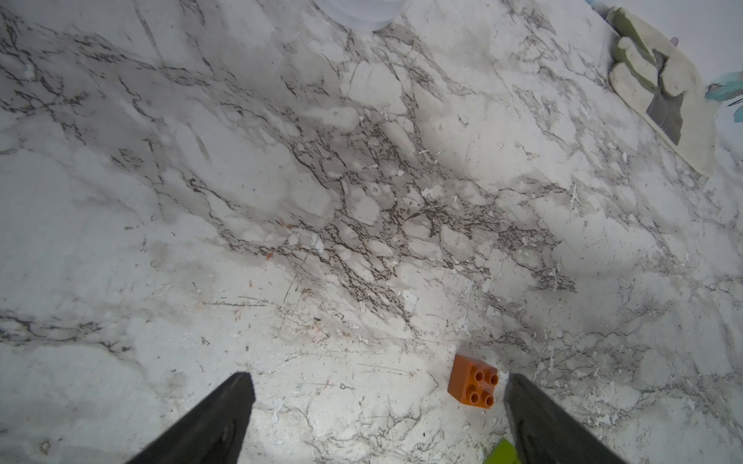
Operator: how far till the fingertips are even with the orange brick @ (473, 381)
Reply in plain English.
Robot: 7.7 cm along the approach axis.
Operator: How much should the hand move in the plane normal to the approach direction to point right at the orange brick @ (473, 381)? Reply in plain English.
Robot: Move the gripper 8.0 cm to the right and 10.6 cm down.
